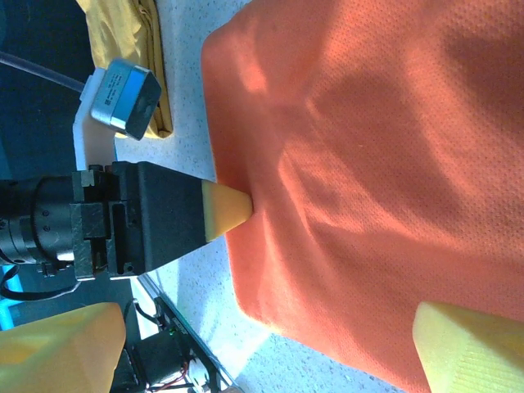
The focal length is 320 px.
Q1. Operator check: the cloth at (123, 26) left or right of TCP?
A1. Pretty sure it's left.

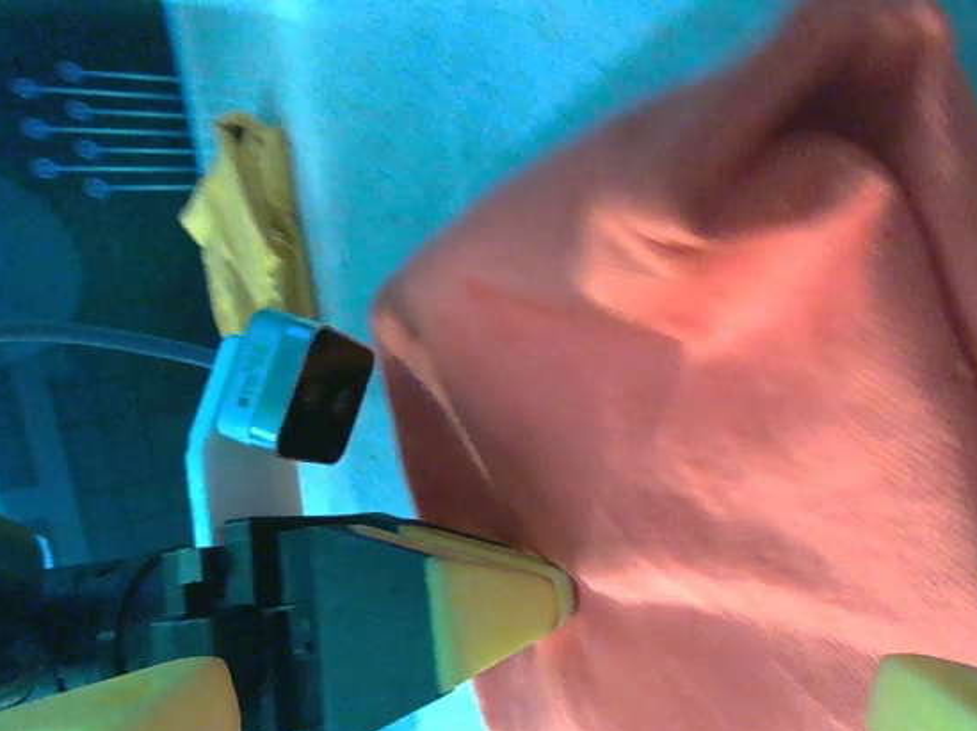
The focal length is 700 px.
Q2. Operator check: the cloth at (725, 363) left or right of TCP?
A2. Pretty sure it's right.

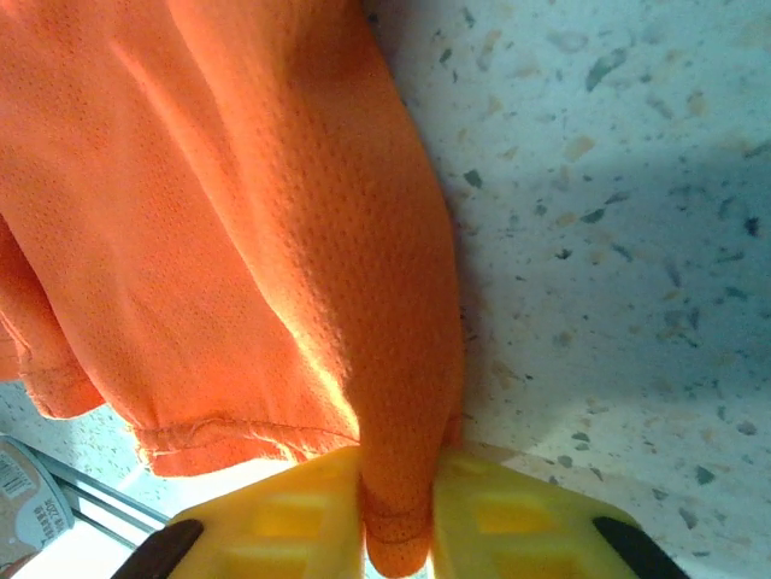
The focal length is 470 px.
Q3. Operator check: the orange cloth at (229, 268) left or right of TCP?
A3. Pretty sure it's left.

